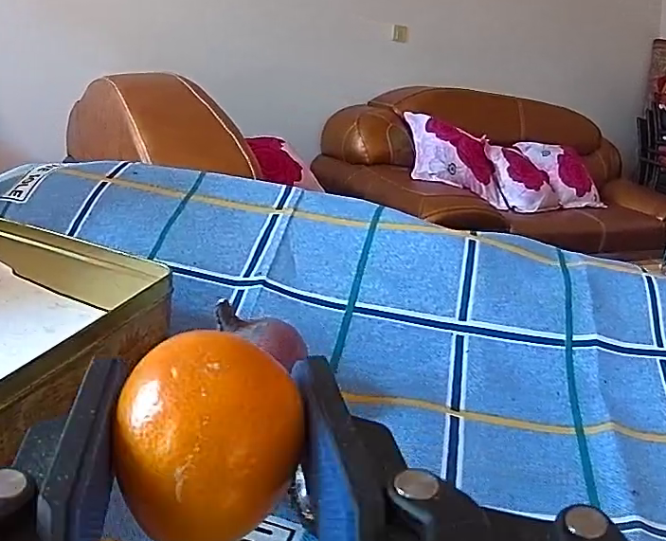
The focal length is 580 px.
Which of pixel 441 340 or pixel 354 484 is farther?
pixel 441 340

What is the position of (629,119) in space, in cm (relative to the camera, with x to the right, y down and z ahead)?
(229.5, -104.8, 389.3)

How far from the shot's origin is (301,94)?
8.961ft

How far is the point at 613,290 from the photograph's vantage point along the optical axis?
40.9 cm

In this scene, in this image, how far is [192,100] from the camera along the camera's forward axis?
142.8cm

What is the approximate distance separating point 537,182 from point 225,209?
244.0 centimetres

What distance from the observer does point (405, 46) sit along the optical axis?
2886 mm

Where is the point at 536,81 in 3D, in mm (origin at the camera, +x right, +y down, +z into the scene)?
(1315, -1120, 3349)

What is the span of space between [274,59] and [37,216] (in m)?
2.366

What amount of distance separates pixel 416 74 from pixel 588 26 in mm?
1518

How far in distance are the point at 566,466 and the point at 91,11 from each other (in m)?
2.505

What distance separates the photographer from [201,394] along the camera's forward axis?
3.69 inches

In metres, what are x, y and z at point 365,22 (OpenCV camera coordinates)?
(0.201, -1.230, 2.744)

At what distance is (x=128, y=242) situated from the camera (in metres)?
0.431

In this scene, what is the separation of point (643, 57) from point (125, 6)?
3724mm

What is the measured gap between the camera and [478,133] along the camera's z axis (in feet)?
9.418

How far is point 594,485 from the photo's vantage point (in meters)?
0.269

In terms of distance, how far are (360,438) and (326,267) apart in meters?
0.329

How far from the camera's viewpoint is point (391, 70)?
2.899 m

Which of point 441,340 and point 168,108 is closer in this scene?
point 441,340

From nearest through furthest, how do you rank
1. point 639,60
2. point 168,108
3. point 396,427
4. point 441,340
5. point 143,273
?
point 396,427
point 143,273
point 441,340
point 168,108
point 639,60

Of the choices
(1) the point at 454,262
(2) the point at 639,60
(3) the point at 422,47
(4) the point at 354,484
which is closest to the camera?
(4) the point at 354,484

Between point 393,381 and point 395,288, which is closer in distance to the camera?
point 393,381
